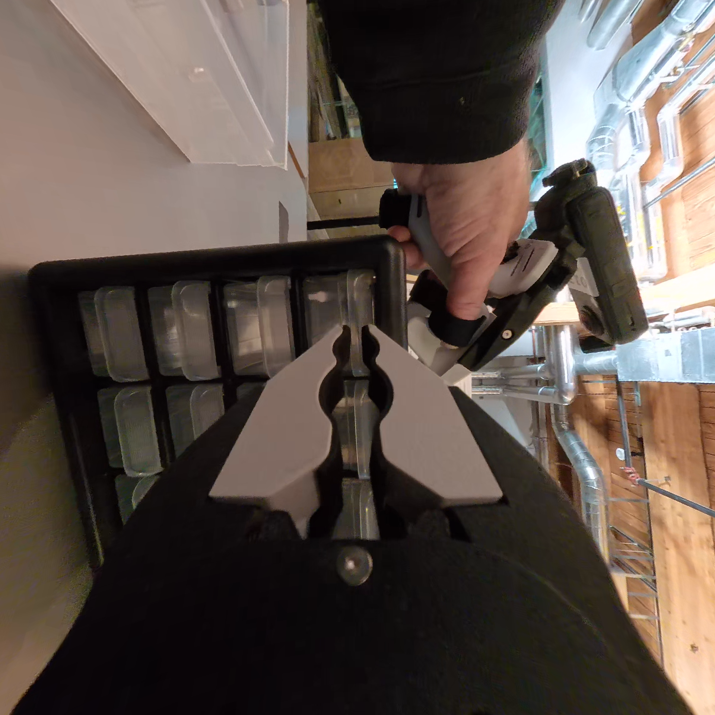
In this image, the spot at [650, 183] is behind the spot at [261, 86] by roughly 7 feet.
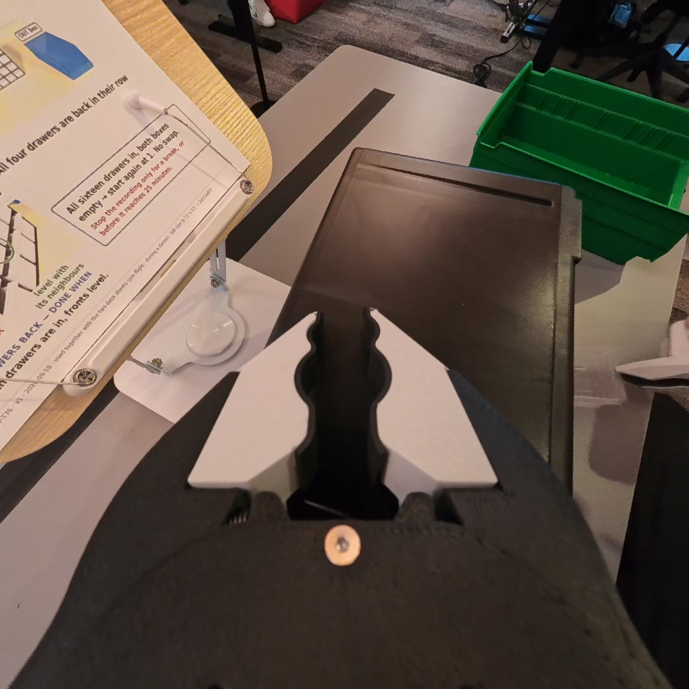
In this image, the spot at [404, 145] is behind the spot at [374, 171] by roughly 1 foot.
